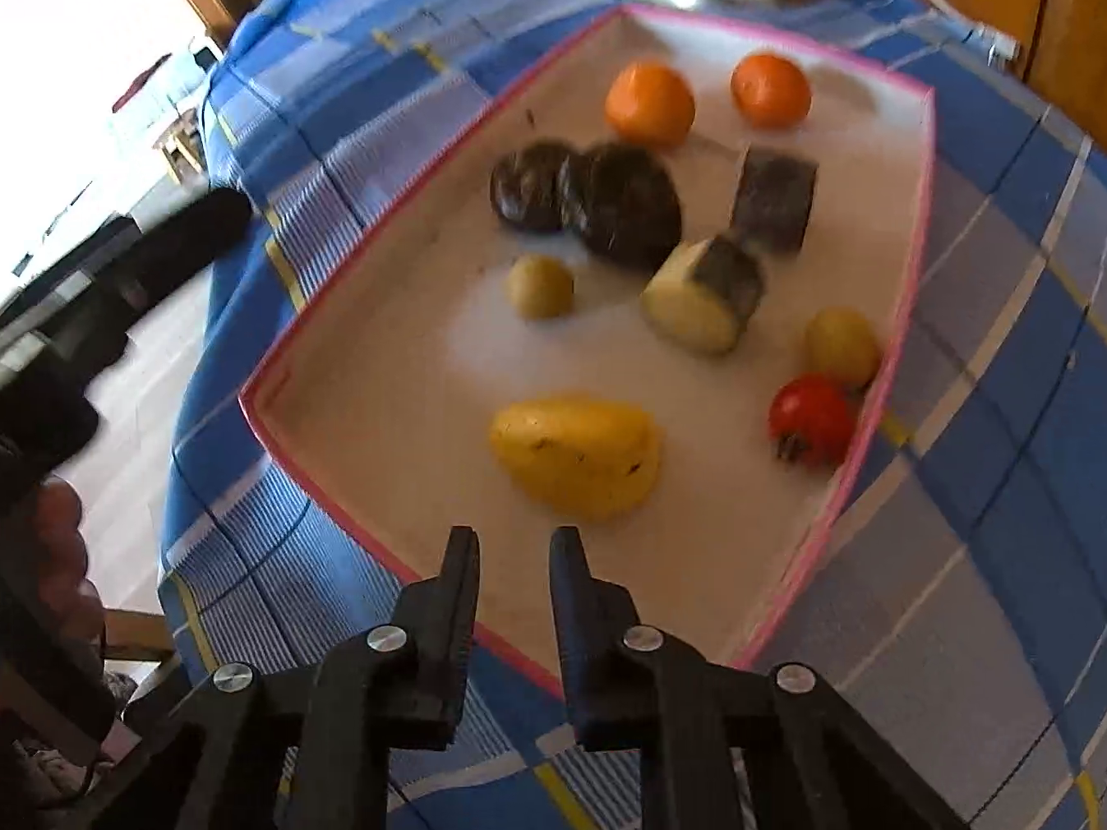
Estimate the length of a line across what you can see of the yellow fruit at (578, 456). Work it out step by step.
True span ≈ 4.8 cm
Edges: (490, 444), (658, 468)
Span in the image = sqrt((658 - 490)^2 + (468 - 444)^2) = 170 px
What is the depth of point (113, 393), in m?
1.15
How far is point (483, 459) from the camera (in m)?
0.17
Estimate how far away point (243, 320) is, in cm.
23.7
